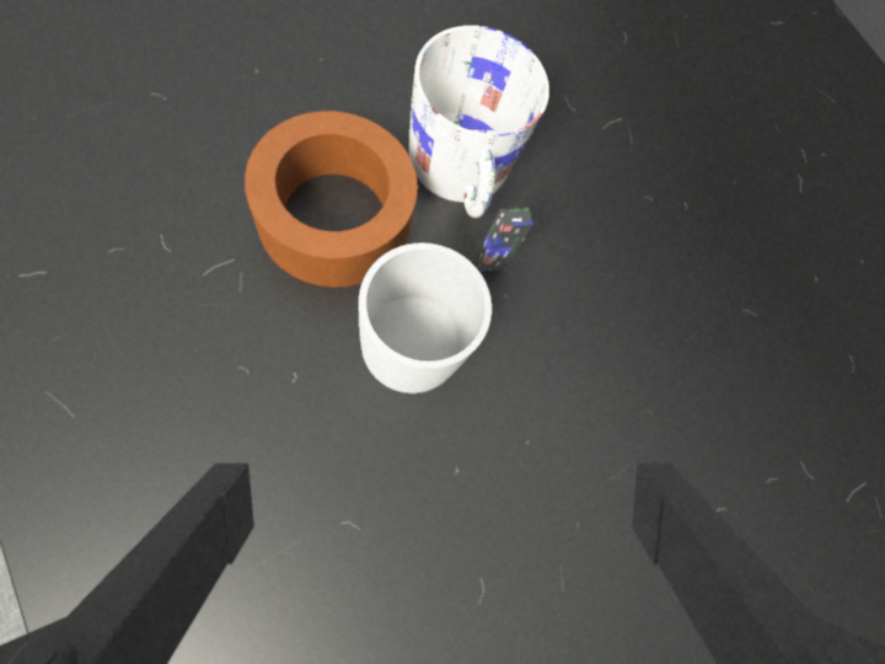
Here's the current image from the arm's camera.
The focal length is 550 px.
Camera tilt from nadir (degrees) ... 20
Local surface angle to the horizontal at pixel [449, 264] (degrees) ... 89
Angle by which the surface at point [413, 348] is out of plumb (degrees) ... 90
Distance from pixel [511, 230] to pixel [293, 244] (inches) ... 5.6
